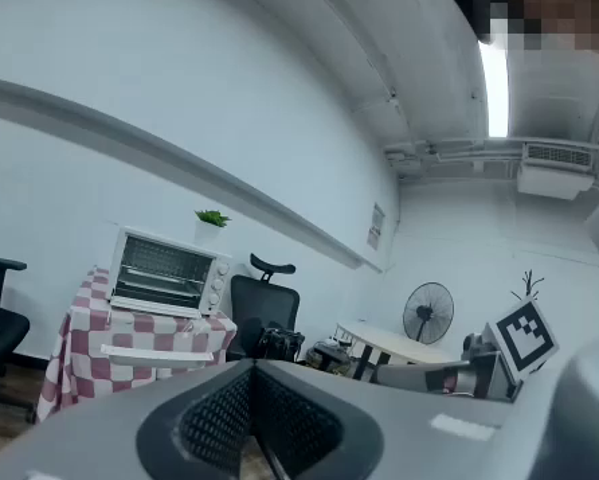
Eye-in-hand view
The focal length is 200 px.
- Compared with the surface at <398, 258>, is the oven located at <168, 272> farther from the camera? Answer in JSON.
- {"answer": false}
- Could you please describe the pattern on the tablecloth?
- The tablecloth has a checkered pattern of white and dusty pink squares.
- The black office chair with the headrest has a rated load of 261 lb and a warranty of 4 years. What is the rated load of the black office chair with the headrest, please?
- 261 lb
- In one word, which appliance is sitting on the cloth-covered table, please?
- Oven
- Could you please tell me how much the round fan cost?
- I can't tell from the photo.
